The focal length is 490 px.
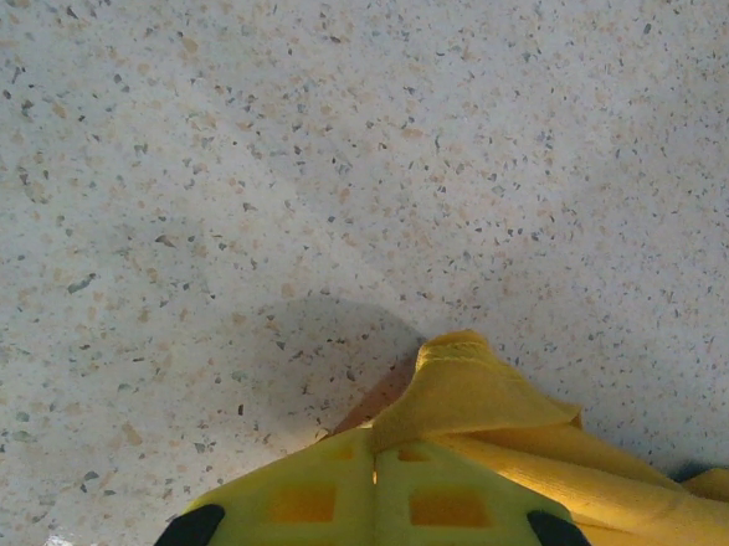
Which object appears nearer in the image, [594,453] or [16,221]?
[16,221]

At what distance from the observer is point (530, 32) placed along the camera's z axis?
185 mm

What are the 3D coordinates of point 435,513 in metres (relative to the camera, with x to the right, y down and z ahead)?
(0.011, 0.036, 0.071)

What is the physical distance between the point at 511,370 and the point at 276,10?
14.9cm

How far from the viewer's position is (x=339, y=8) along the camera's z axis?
0.511 feet

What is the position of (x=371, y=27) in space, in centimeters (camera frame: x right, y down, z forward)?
(0.2, -8.1, 16.0)

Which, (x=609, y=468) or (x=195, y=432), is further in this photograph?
(x=609, y=468)

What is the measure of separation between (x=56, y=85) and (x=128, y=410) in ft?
0.295

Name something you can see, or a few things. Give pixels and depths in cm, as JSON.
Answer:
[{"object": "inside-out t-shirt", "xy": [492, 392], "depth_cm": 16.5}]

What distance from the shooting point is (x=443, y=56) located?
0.561 feet

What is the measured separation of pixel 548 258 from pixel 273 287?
11.1cm

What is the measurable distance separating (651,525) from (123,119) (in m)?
0.251

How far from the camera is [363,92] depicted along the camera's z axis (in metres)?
0.160

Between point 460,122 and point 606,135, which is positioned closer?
point 460,122

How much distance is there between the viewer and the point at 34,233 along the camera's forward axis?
0.126 meters

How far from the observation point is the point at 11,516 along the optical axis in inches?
4.97

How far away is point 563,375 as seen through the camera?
200 millimetres

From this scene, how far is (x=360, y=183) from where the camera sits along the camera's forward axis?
161 millimetres
